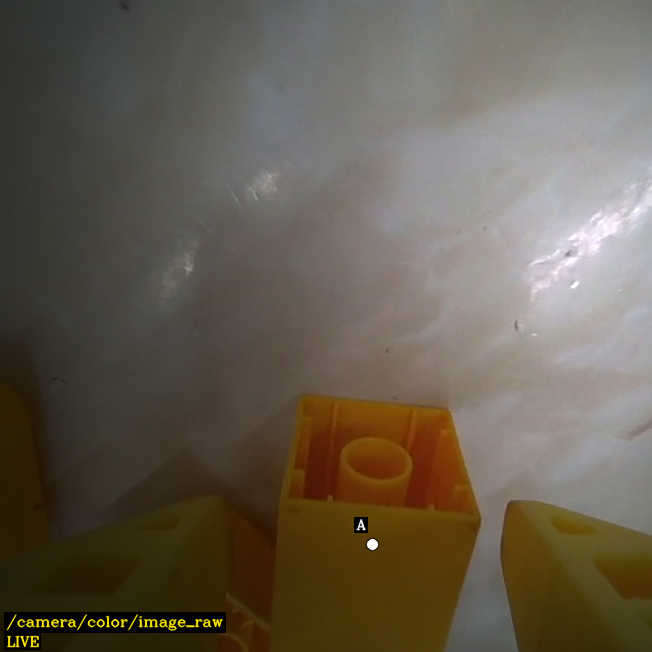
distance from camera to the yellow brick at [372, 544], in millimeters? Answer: about 82mm
